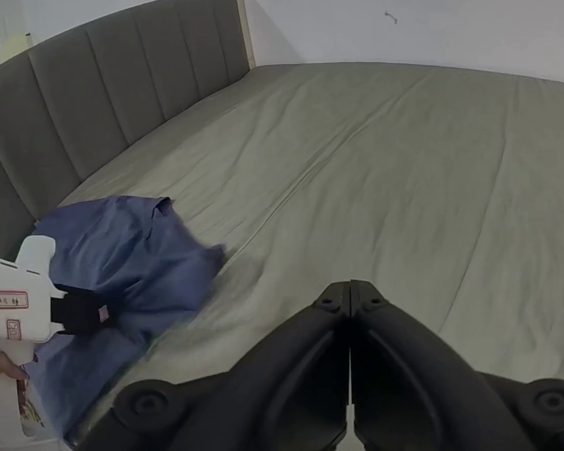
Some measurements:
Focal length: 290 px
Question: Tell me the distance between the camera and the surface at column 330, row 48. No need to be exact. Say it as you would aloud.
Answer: Ninety centimetres

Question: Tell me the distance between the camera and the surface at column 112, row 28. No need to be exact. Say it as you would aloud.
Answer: Fifty-six centimetres

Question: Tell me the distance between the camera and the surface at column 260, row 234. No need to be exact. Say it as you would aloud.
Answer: Thirty-nine centimetres

